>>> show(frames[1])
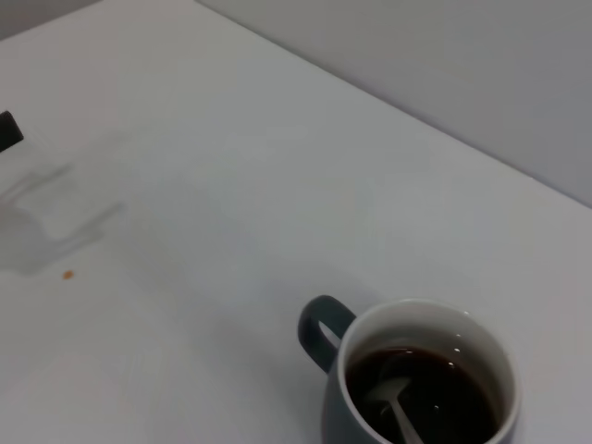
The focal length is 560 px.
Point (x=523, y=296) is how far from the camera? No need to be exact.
approximately 0.38 m
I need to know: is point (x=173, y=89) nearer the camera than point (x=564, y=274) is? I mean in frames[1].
no
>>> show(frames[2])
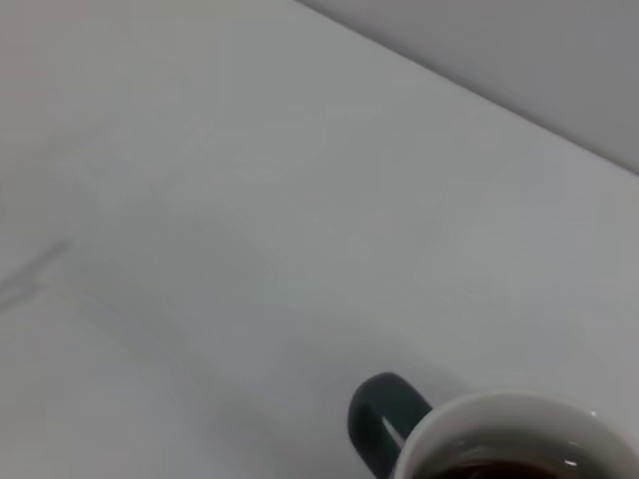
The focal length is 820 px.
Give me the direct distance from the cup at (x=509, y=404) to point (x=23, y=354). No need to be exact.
approximately 0.23 m
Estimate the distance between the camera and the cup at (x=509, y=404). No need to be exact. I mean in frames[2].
approximately 0.26 m
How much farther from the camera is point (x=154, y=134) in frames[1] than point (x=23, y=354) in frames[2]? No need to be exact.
0.11 m
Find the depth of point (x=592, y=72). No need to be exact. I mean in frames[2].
approximately 0.44 m
